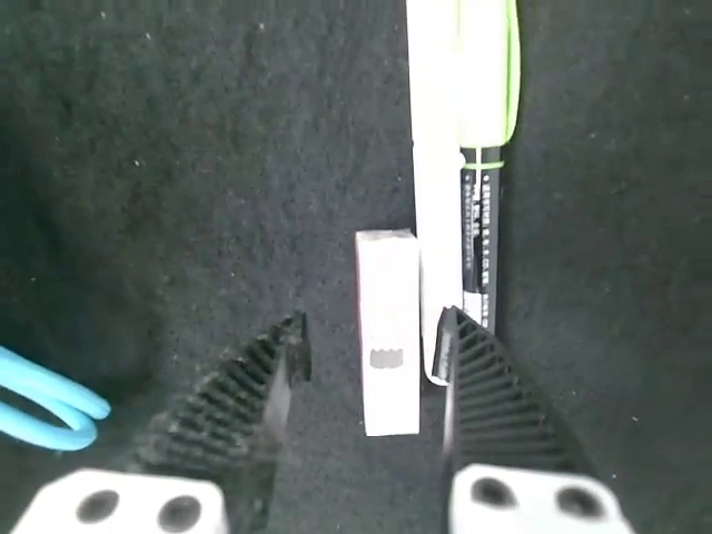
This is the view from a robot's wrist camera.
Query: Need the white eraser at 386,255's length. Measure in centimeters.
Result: 6.0 centimetres.
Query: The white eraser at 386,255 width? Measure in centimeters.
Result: 1.7 centimetres.
